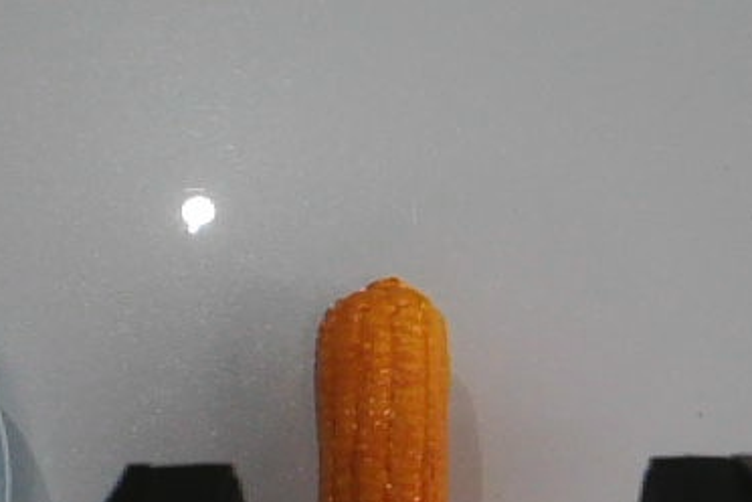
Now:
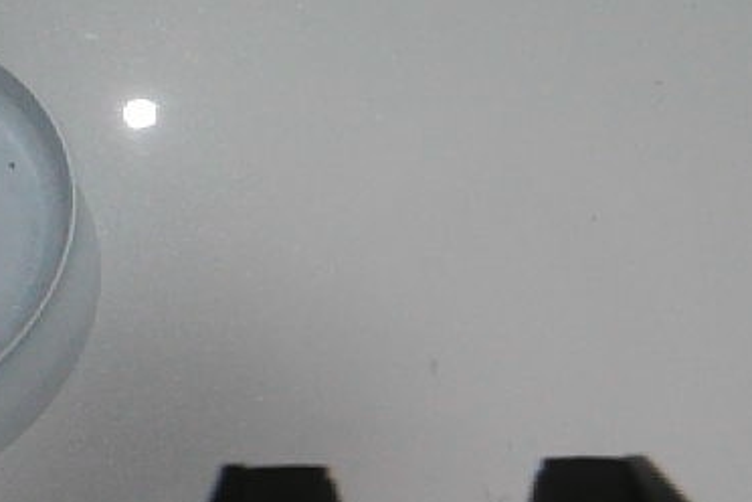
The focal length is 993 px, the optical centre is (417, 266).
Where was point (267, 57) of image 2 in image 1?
[256, 245]
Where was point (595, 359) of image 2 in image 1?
out of view
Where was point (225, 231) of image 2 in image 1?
hidden
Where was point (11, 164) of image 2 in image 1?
out of view
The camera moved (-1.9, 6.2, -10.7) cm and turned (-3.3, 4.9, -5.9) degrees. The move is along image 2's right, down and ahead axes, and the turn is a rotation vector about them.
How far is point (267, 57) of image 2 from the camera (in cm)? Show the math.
Same point in image 1: (256, 245)
Lens distortion: small
Corrected for the turn = (256, 245) rotated by (3.3, -4.9, 5.9) degrees = (173, 166)
Parallax in y = 166 - 57 = 109 px
Pixels from centre = 166 - 266 = -100 px
Depth = (focal length * move down - pixels from centre * move ahead) / parallax = (993 * 6.2 - (-100) * (-10.7)) / 109 = (6156.6 - 1070) / 109 = 5086.6 / 109 = 46.7 cm
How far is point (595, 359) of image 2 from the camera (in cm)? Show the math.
Same point in image 1: out of view, so can't triangulate
Depth by eye ~ 43.3 cm
